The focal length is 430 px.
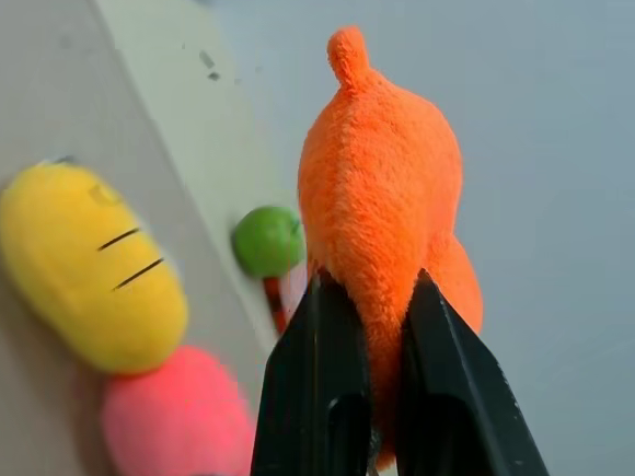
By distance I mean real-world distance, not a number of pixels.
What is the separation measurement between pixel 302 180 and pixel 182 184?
0.31 meters

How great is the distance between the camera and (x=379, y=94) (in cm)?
8.9

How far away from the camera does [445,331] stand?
66mm

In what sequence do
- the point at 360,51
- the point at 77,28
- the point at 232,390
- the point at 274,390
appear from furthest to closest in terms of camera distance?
the point at 77,28 > the point at 232,390 > the point at 360,51 > the point at 274,390

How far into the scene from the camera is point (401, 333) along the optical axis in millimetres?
69

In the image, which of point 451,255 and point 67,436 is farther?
point 67,436

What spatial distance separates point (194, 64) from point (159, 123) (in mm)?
179

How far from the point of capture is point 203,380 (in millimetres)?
213

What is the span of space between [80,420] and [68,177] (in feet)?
0.36

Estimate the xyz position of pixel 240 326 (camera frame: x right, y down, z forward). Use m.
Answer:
(-0.069, 0.080, 0.390)

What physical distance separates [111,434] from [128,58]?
304 millimetres

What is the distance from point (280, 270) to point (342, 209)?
383 millimetres

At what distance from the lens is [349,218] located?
0.239ft

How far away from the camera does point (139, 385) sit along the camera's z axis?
198 millimetres

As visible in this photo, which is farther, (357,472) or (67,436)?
(67,436)

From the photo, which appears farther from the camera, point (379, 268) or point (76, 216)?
point (76, 216)

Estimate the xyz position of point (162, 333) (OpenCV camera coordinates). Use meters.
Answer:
(-0.073, 0.045, 0.204)

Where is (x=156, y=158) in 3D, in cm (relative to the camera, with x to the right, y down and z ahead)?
(-13.1, -6.5, 35.2)

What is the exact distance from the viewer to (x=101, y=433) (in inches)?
7.81

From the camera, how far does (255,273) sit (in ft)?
1.49

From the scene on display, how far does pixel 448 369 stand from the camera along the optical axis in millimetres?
62

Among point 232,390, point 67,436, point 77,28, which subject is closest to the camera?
point 67,436

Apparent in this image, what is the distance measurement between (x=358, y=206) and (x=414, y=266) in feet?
0.05
